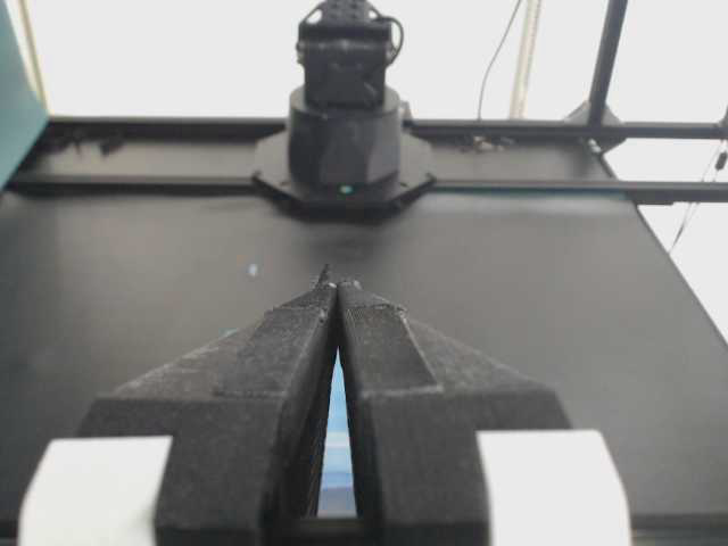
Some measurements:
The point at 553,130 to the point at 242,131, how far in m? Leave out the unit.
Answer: 0.347
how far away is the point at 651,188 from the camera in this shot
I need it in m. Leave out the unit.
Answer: 0.699
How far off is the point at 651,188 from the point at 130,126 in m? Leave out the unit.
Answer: 0.551
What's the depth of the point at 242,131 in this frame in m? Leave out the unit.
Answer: 0.804
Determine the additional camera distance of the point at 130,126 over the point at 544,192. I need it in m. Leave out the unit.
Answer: 0.116
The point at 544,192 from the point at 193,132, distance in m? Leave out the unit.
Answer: 0.385
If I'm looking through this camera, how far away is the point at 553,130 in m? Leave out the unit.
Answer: 0.812
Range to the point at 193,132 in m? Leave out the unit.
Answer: 0.803
